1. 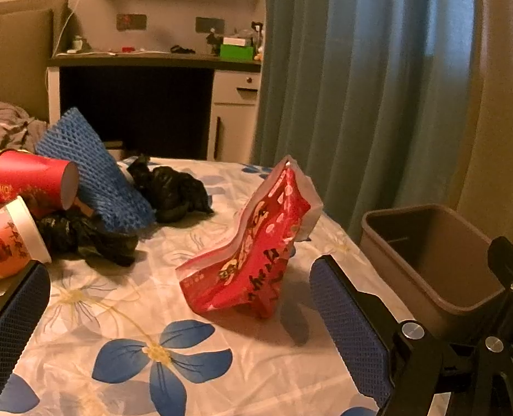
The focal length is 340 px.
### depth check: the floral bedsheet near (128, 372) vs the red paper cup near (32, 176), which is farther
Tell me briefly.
That would be the red paper cup.

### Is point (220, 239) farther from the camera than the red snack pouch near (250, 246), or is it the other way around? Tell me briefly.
The more distant is point (220, 239).

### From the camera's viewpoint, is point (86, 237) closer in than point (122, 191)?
yes

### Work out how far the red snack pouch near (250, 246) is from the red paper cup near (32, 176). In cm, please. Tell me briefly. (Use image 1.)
Around 22.0 cm, point to point.

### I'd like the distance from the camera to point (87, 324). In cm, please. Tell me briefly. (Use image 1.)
Somewhere near 23.3 cm.

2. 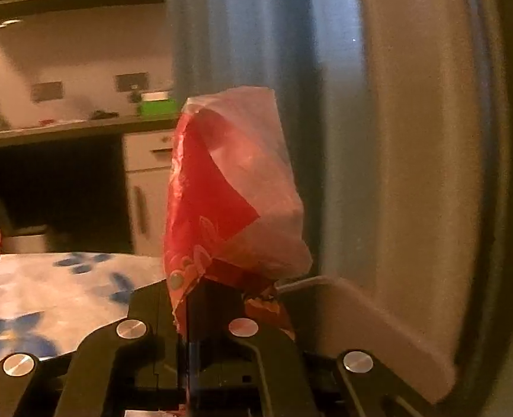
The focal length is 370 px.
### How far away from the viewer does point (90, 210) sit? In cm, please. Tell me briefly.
158.7 cm, roughly.

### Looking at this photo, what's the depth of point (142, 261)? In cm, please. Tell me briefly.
56.2 cm or so.

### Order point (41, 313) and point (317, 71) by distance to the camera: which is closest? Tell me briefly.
I'd say point (41, 313).

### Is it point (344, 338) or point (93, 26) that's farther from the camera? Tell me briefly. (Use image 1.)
Probably point (93, 26).

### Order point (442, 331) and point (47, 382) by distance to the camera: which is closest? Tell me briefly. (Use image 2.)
Point (47, 382), I think.

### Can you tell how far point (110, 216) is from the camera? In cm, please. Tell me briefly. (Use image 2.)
Depth: 160.1 cm.

